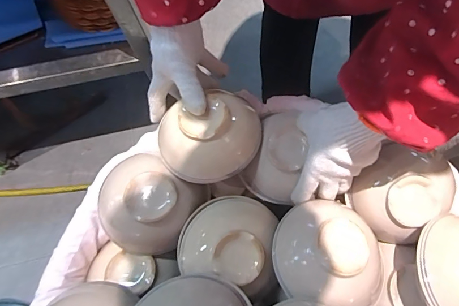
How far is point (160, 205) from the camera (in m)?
0.438
